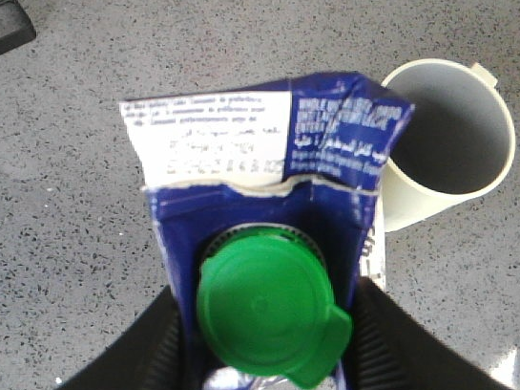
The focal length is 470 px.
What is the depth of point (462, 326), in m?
0.325
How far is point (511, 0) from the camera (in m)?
0.420
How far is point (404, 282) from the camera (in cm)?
32.7
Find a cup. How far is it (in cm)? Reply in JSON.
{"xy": [442, 150], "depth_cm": 30.8}
